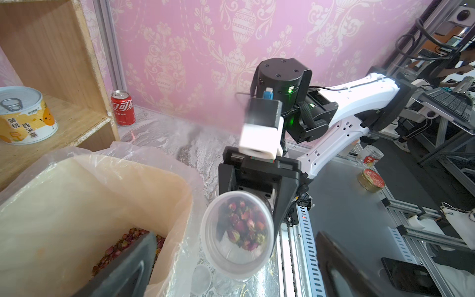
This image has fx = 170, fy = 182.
**Question:** From the wrist camera view, is the lined bin seen at (180, 185) on the gripper's left side? Yes or no?
**Answer:** yes

**Question:** tool tip to the lidded jar seen at (236, 228), distance please
**Answer:** The distance from the fingertips to the lidded jar seen at (236, 228) is 0.03 m.

